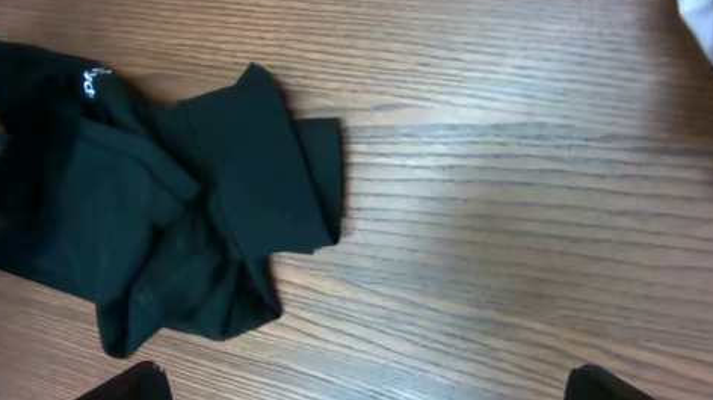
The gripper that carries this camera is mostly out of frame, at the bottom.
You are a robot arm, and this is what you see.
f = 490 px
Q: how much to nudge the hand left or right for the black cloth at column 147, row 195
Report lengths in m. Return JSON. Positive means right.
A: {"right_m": -0.151}
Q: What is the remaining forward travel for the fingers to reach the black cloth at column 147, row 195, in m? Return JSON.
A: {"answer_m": 0.235}
